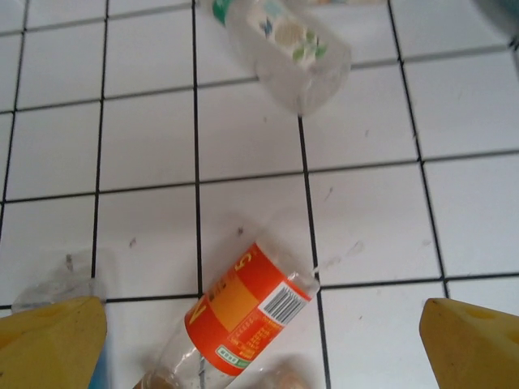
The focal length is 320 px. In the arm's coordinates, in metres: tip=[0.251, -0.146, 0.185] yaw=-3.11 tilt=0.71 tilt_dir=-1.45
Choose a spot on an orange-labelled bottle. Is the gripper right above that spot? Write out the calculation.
Orange-labelled bottle: pixel (247, 312)
Spot straight below the gripper: (276, 292)
Error right in the picture ≈ -0.018 m
Error up in the picture ≈ -0.012 m
Picture right, in the arm's axes = (cos(yaw), sin(yaw)) = (cos(-3.11), sin(-3.11)) = (-1.000, -0.032)
Picture up, in the arm's axes = (-sin(yaw), cos(yaw)) = (0.032, -1.000)
Move = error right × picture right + error up × picture up = -0.018 × (-1.000, -0.032) + (-0.012) × (0.032, -1.000) = (0.018, 0.013) m
Target = tip + move = (0.251, -0.146) + (0.018, 0.013) = (0.269, -0.133) m
Distance to move = √(0.018² + 0.013²) = 0.022 m
Lined up (within 0.02 m)? 0.022 ≥ 0.02, so no
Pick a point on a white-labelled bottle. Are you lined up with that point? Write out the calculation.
White-labelled bottle: pixel (284, 40)
Spot straight below the gripper: (276, 292)
Error right in the picture ≈ 0.009 m
Error up in the picture ≈ 0.191 m
Picture right, in the arm's axes = (cos(yaw), sin(yaw)) = (cos(-3.11), sin(-3.11)) = (-1.000, -0.032)
Picture up, in the arm's axes = (-sin(yaw), cos(yaw)) = (0.032, -1.000)
Move = error right × picture right + error up × picture up = 0.009 × (-1.000, -0.032) + 0.191 × (0.032, -1.000) = (-0.003, -0.191) m
Target = tip + move = (0.251, -0.146) + (-0.003, -0.191) = (0.248, -0.337) m
Distance to move = √((-0.003)² + (-0.191)²) = 0.191 m
Lined up (within 0.02 m)? 0.191 ≥ 0.02, so no
